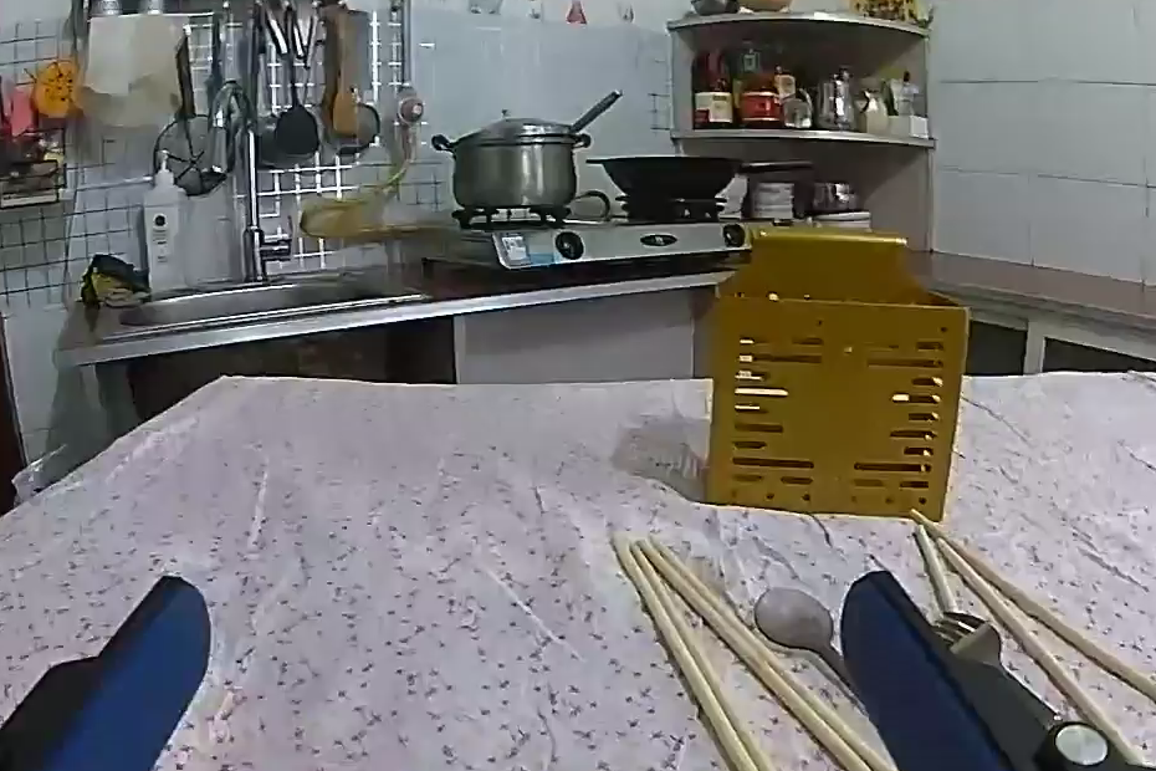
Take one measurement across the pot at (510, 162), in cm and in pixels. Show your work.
Physical span: about 17.9 cm
Edge pixels: (526, 121), (548, 212)
Span in the image = sqrt((548 - 526)^2 + (212 - 121)^2) = 94 px
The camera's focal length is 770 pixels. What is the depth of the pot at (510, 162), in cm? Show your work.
Distance from the camera = focal length * physical span / span in the image = 770 * 17.9 / 94 = 146.6 cm
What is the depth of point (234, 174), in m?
1.469
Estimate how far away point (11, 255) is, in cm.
131.9
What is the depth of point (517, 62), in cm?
179.6
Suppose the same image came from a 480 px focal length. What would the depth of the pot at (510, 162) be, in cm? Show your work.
Distance from the camera = focal length * physical span / span in the image = 480 * 17.9 / 94 = 91.4 cm
